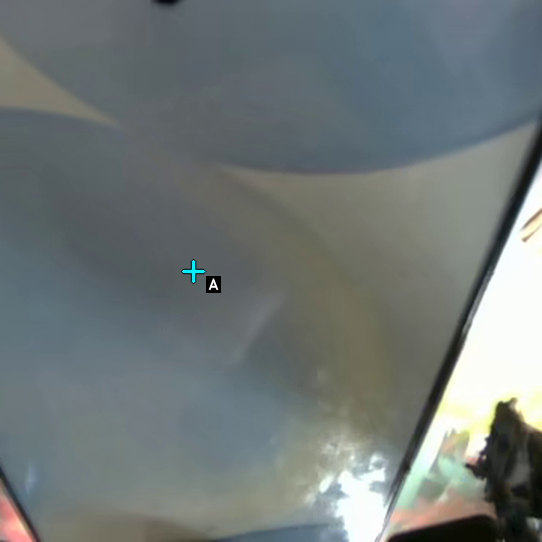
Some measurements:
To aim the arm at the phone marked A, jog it 0.1 in left and 1.6 in up.
